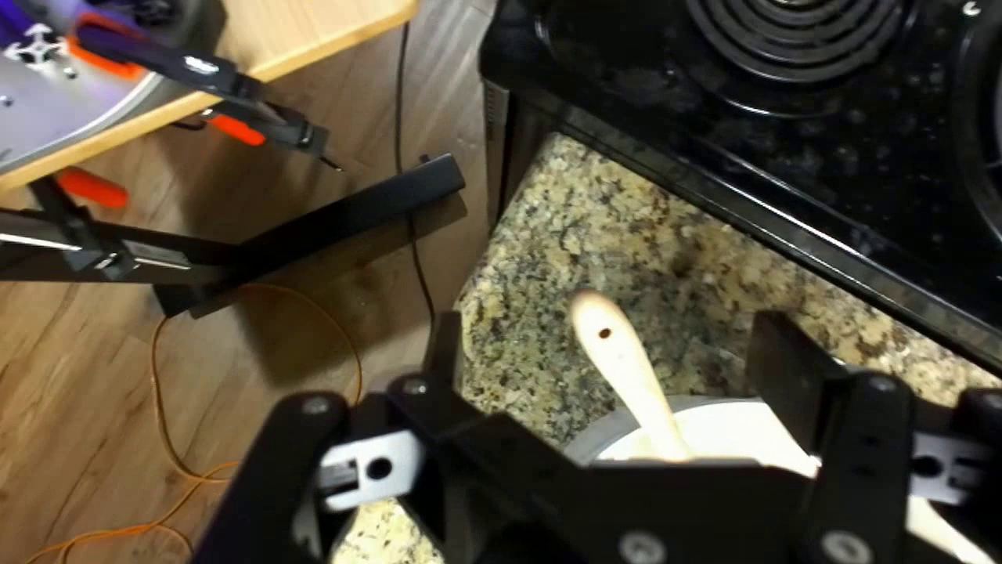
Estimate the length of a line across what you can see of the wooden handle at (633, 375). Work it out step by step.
Actual span ≈ 1.9 cm
Opposite edges: (613, 387), (650, 365)
Apparent span = √((650 - 613)² + (387 - 365)²) = 43 px
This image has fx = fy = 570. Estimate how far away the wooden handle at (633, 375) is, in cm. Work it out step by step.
Depth = focal length · actual span / apparent span = 570 · 1.9 / 43 = 25.2 cm
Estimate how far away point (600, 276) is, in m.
0.410
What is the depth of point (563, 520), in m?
0.073
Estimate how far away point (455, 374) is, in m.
0.132
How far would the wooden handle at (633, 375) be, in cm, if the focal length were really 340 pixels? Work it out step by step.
Depth = focal length · actual span / apparent span = 340 · 1.9 / 43 = 15.0 cm
